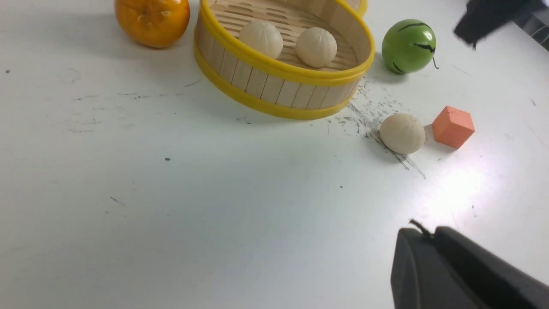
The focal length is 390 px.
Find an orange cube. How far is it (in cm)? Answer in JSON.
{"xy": [452, 123], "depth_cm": 48.8}
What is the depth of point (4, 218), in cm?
28.9
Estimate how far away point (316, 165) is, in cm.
41.8
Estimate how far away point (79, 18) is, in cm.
45.9
